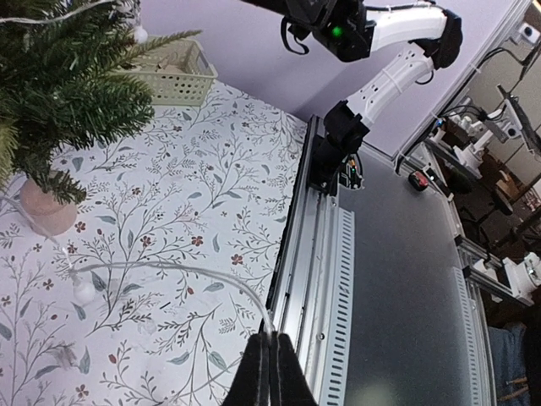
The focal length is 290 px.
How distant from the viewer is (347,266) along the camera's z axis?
482mm

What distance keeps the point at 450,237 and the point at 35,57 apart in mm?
918

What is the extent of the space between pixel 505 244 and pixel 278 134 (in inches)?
133.68

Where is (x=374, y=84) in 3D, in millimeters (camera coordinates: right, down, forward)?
(208, -223, 504)

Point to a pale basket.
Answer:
(164, 72)

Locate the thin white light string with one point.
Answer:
[168,268]

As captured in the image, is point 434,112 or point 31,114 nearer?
point 31,114

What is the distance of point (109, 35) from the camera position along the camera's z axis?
0.158m

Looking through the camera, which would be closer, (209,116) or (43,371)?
(43,371)

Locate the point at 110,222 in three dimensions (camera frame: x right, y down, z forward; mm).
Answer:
(-219, 33, 359)

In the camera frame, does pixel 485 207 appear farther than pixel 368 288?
Yes

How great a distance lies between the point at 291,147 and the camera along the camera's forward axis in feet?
2.127

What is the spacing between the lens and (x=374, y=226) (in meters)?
0.586

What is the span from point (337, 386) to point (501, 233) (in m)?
3.883

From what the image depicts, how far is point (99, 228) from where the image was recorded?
34.6cm

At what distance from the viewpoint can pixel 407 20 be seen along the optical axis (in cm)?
35.5

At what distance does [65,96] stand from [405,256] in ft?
2.056

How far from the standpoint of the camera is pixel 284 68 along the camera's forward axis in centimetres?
72.9

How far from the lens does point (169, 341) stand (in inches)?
11.65
